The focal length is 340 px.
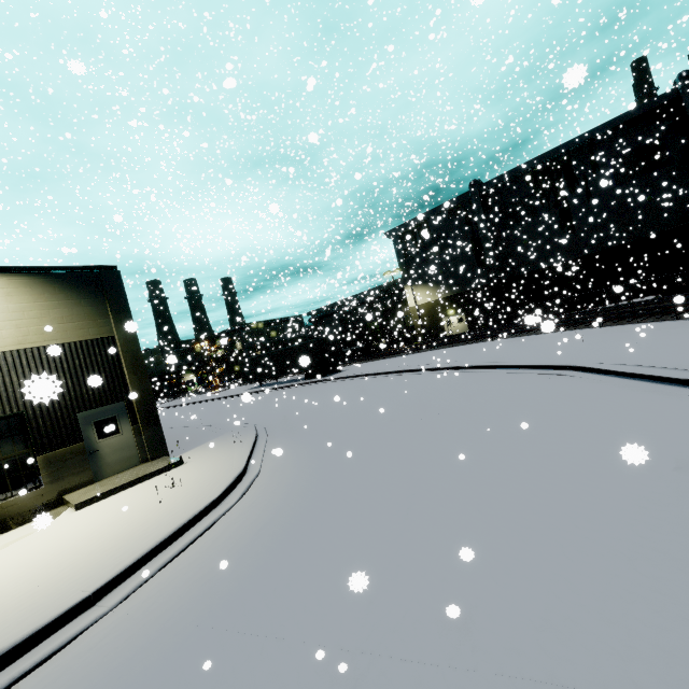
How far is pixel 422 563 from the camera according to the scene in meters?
4.52

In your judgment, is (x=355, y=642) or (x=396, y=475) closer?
(x=355, y=642)

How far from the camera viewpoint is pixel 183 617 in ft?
15.4

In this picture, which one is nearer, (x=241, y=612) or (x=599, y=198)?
(x=241, y=612)

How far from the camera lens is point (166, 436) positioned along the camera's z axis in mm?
20297

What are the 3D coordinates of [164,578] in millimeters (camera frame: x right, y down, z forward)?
(-3014, 3914, 5758)

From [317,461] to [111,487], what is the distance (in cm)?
677

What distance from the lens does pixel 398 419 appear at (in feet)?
38.7

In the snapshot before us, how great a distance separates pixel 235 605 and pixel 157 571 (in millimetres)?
2261

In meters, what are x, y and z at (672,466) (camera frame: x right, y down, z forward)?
(4.95, 1.85, 5.20)

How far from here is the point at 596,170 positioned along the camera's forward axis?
3209 centimetres

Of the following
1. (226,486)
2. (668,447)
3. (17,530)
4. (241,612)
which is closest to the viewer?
(241,612)

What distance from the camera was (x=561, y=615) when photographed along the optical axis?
131 inches

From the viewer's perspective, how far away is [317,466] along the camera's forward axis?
9.23m

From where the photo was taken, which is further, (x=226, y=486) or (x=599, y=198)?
(x=599, y=198)

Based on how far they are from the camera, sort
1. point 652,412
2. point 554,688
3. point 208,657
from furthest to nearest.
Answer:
point 652,412, point 208,657, point 554,688

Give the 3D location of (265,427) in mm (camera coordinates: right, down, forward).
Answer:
(-3689, 3890, 16062)

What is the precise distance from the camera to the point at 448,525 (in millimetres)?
5176

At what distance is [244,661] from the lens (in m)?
3.73

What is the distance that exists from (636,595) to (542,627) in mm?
978

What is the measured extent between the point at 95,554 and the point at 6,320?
886cm

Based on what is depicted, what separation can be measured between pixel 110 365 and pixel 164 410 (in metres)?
38.5

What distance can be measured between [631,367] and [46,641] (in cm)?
1357
